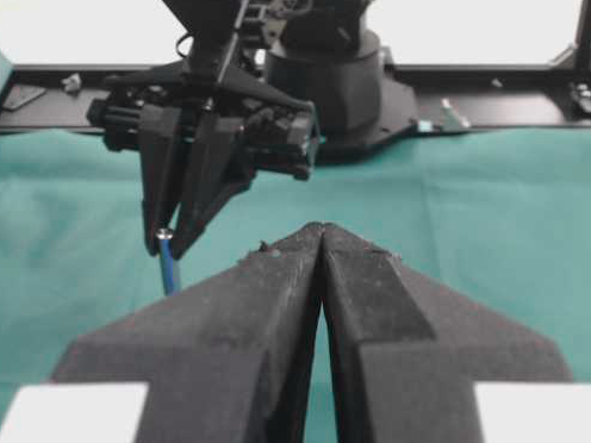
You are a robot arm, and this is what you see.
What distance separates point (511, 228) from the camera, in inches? Close to 22.8in.
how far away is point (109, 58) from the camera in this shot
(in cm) 86.4cm.
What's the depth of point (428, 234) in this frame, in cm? Maybe 57.2cm.
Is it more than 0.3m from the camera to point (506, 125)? yes
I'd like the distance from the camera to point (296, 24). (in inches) Somewhere near 24.9in.
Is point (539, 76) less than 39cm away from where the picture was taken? no
